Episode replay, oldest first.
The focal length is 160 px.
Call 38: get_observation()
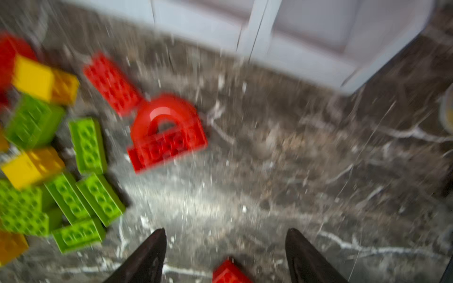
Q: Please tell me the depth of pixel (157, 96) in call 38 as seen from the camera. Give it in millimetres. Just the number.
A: 204
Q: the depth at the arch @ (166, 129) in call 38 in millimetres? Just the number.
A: 213
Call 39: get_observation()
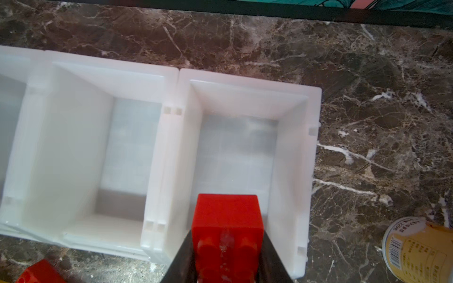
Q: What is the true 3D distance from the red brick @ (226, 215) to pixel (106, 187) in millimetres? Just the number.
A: 203
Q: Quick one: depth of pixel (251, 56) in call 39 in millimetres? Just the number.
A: 215
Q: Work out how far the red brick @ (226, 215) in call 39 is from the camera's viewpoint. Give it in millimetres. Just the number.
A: 71
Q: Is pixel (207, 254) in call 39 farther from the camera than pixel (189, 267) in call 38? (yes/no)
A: no
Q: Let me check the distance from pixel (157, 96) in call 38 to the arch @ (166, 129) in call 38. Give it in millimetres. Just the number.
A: 41
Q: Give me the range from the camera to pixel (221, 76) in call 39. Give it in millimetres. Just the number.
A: 133
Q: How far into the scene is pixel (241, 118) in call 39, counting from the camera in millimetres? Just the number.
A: 206
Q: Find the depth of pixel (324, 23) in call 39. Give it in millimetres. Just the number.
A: 216
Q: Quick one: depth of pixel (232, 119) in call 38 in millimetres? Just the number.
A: 210
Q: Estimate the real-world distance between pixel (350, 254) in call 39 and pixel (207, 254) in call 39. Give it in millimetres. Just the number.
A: 224
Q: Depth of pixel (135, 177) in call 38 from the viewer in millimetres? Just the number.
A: 224
